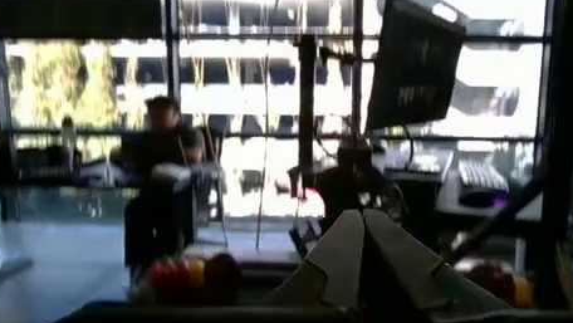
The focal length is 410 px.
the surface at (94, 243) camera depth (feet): 10.3
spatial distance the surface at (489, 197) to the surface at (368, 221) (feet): 3.7
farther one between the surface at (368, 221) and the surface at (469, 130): surface at (469, 130)
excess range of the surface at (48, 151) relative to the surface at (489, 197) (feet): 3.8
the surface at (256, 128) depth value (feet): 10.0
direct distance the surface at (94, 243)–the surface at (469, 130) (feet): 9.6
